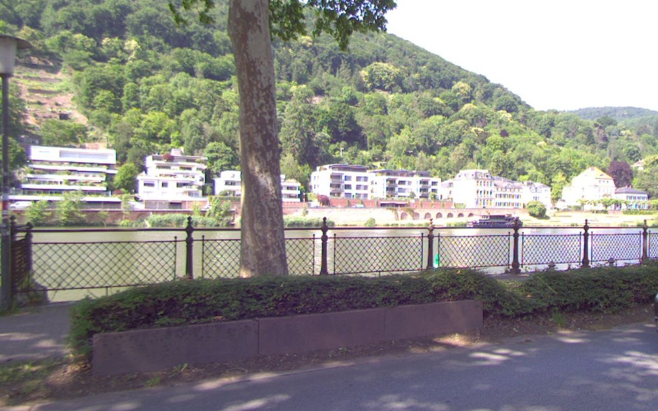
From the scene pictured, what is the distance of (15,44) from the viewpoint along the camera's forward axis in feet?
27.2

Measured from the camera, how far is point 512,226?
12.3 metres

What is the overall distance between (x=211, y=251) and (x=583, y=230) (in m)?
9.53

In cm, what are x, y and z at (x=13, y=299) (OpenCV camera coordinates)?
(-451, 132, 821)

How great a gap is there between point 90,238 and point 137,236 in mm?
662

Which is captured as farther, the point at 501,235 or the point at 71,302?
the point at 501,235

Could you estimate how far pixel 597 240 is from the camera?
13537 mm

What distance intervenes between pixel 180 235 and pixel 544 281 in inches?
236

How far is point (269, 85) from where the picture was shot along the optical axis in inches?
302

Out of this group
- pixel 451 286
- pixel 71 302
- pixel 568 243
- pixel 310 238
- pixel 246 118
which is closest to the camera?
pixel 451 286

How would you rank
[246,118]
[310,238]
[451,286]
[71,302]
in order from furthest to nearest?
[310,238], [71,302], [246,118], [451,286]

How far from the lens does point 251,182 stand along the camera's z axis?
760cm

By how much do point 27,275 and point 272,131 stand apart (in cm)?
551

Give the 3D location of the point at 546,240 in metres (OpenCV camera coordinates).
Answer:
(5.52, 0.85, 12.85)

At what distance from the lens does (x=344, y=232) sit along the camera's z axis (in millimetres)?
10627

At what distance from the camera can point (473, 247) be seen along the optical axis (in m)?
11.8

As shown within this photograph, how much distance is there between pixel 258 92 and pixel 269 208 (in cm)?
157

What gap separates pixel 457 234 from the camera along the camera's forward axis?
458 inches

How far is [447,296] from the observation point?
676cm

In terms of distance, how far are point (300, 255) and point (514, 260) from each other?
5.43m

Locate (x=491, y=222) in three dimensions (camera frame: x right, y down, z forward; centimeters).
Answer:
(385, 40, 1212)

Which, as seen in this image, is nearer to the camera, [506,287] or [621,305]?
[506,287]

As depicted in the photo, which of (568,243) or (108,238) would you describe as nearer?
(108,238)
